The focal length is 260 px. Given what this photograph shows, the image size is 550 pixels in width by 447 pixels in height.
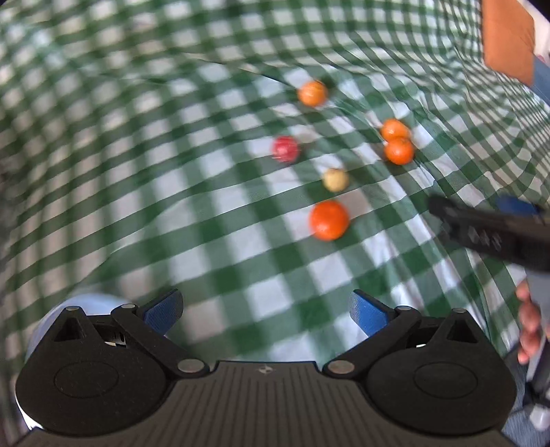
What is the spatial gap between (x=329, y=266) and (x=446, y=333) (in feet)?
0.51

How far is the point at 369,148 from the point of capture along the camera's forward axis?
0.28 metres

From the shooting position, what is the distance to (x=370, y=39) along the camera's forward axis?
392 mm

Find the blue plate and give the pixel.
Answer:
(52, 320)

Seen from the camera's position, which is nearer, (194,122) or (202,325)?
(202,325)

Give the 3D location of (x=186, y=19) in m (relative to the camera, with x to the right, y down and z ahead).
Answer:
(-0.130, -0.337, 0.294)

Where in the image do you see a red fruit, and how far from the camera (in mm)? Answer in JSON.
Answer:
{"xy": [285, 148], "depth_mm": 268}

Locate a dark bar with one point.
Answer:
[488, 230]

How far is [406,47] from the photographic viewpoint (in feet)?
1.34

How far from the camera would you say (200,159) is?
0.29 m

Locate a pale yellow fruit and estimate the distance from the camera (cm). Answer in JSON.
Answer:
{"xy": [335, 179], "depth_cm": 24.8}

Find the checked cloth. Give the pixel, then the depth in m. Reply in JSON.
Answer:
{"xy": [172, 137], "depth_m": 0.309}

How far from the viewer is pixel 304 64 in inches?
13.86

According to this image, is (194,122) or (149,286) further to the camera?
(194,122)

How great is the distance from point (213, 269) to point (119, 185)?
172 millimetres

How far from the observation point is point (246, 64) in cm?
33.1

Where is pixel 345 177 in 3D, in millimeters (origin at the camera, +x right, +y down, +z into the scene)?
(80, -52, 249)

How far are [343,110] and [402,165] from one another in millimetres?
115

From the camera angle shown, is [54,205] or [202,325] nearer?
[202,325]

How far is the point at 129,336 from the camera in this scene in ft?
0.23

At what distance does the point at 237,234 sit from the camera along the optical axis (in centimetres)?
24.1

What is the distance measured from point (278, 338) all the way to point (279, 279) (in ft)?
0.17
